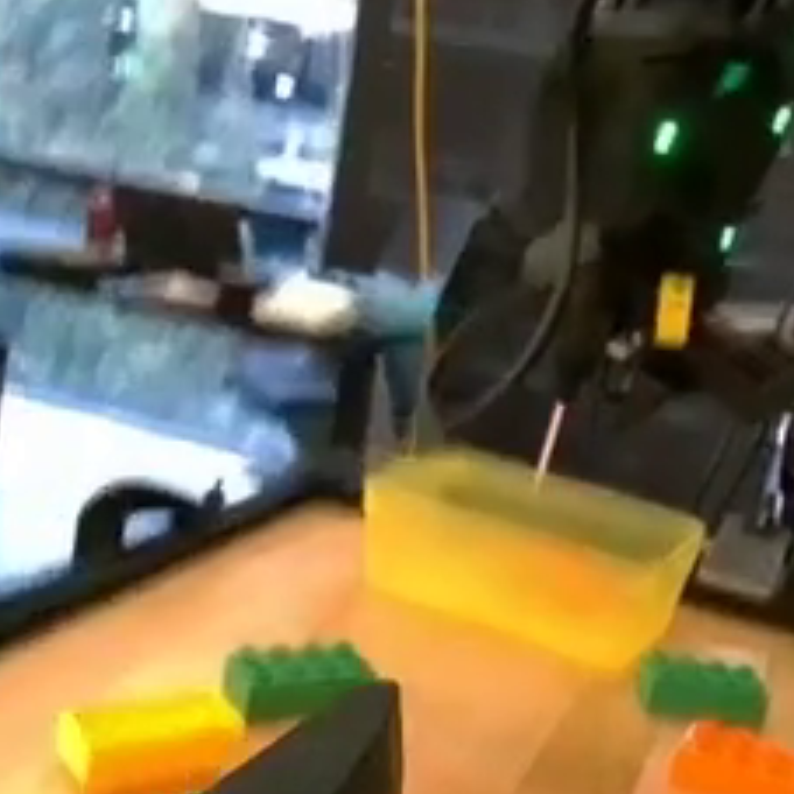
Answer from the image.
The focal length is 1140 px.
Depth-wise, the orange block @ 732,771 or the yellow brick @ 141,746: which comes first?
That's the yellow brick.
